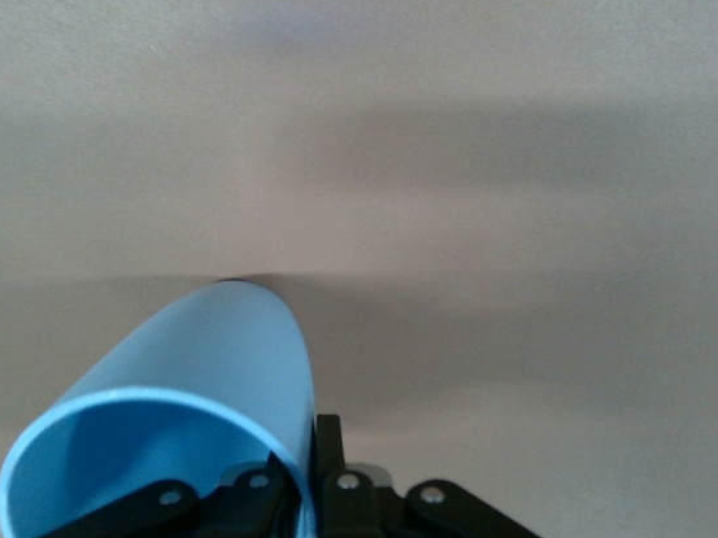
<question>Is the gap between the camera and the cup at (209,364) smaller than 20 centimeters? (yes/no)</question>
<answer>Yes</answer>
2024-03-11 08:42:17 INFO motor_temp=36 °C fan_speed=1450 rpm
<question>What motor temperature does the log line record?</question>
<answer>The log line records a motor temperature of 36 °C.</answer>
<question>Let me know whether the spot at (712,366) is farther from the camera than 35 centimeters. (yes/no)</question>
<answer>No</answer>
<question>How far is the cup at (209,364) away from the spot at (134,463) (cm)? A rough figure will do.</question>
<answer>7</answer>
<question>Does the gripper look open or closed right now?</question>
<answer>It looks closed, with its fingers pinching the wall of an object.</answer>
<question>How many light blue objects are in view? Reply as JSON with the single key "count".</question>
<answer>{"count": 1}</answer>
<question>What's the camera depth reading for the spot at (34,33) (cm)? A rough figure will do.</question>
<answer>17</answer>
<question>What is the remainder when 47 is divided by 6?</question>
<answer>The remainder is 5.</answer>
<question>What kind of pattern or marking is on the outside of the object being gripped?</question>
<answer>None, it's plain and smooth</answer>
